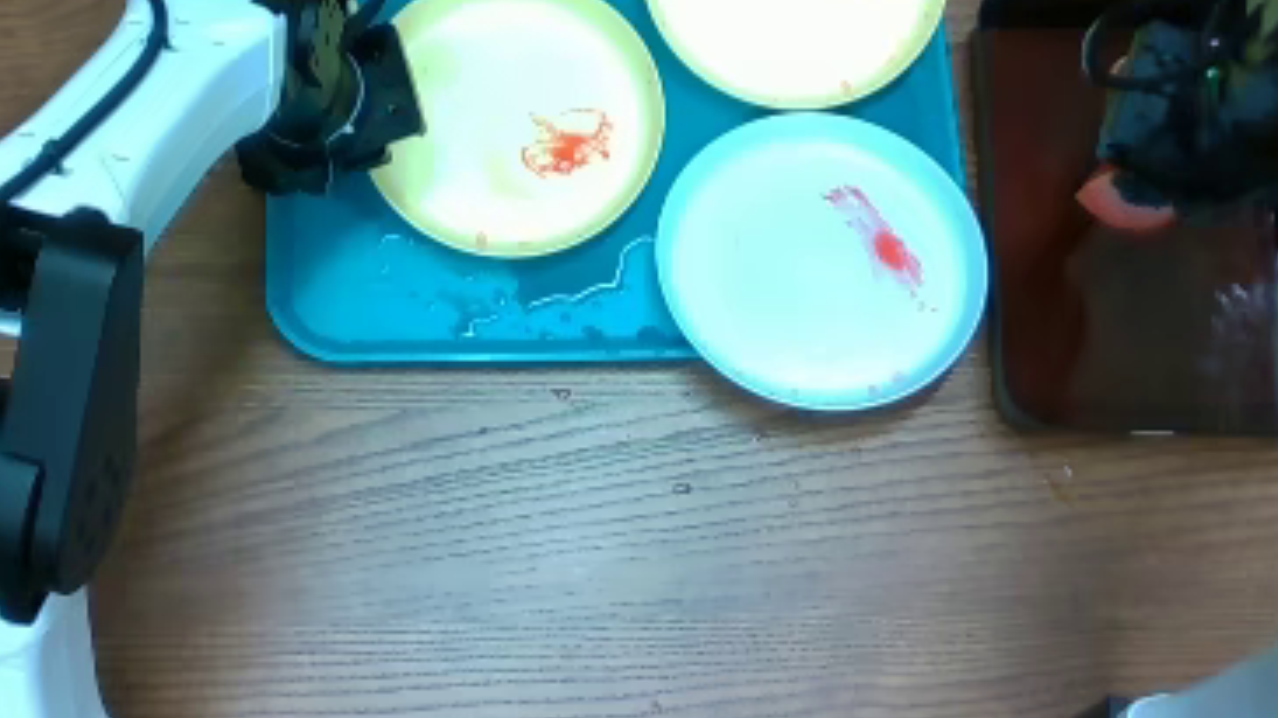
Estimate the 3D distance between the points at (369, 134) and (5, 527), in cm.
38.2
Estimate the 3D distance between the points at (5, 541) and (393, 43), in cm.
41.4
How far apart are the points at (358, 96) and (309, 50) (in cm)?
13.4
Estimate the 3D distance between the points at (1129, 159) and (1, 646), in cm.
54.6
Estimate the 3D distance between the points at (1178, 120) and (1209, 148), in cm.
2.1
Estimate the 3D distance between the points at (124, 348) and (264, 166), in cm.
34.5
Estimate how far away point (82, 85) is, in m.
0.578
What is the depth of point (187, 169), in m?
0.599
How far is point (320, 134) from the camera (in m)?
0.811
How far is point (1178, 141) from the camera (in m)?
0.750
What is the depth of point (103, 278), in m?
0.486
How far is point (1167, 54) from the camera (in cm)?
76.5
